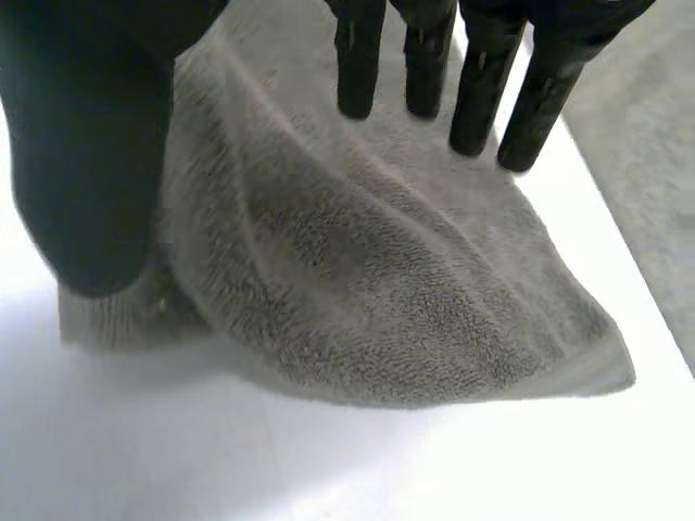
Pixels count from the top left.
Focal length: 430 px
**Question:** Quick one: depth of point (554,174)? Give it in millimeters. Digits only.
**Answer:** 492

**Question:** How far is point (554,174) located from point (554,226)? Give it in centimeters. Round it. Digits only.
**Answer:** 8

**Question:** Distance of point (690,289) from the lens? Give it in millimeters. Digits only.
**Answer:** 500

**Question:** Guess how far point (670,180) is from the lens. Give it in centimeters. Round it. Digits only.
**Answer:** 51

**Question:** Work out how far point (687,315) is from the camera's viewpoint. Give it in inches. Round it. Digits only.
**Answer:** 20

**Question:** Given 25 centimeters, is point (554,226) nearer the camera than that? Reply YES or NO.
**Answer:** NO.

